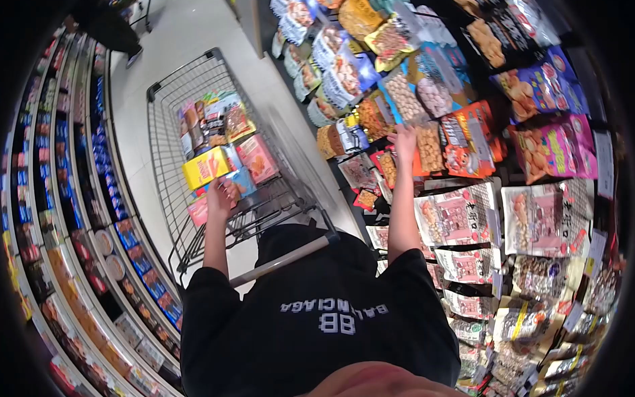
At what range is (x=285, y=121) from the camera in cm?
136.0

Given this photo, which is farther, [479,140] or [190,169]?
[190,169]

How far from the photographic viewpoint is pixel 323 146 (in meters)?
1.186

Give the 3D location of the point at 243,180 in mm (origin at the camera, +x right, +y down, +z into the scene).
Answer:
(-310, -79, 837)

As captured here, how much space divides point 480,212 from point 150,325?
5.993ft

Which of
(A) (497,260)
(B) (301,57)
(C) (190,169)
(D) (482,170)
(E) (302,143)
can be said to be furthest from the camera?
(E) (302,143)

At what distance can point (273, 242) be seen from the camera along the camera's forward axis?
592mm

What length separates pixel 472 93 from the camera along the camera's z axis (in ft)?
1.208

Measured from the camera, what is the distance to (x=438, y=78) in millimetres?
375

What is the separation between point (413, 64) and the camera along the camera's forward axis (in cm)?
40.5

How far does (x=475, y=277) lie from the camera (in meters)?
0.514

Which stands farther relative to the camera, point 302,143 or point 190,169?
point 302,143

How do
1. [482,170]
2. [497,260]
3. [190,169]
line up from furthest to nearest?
[190,169]
[497,260]
[482,170]

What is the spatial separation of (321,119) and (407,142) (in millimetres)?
807

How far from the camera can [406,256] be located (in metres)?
0.397

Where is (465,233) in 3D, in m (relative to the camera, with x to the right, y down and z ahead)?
(0.433, 0.097, 0.487)

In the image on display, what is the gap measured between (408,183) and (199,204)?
74.9 cm

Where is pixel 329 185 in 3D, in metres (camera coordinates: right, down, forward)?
(0.085, -0.092, 1.420)

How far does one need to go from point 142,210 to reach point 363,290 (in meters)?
1.715

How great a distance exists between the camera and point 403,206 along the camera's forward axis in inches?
17.30

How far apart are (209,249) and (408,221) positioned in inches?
18.43

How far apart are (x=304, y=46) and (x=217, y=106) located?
0.595 meters
